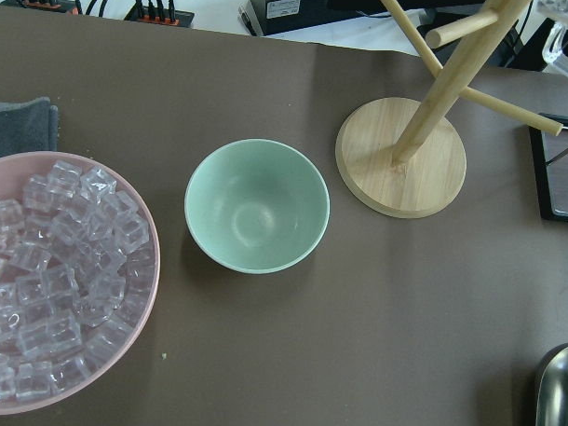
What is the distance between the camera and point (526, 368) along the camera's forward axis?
42.3 cm

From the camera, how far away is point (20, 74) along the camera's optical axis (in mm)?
494

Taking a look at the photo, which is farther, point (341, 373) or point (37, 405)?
point (341, 373)

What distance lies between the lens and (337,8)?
53.3 centimetres

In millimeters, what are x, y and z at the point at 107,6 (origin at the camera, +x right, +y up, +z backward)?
(-267, 313, -652)

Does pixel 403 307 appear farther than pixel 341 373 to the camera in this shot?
Yes

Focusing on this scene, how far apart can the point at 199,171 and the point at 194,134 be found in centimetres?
9.5

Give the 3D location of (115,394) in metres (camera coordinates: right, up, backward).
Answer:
(-0.150, -0.162, -0.387)

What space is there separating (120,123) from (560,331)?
519 mm

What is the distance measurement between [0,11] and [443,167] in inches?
22.05

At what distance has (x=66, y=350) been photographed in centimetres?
34.3

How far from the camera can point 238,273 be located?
434 millimetres

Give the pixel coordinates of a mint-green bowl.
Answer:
[256,206]

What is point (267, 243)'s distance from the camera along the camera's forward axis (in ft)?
1.424

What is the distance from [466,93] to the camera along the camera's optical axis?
358mm

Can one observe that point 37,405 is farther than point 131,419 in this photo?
No

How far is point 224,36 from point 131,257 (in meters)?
0.317

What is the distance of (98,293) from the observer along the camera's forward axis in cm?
36.2
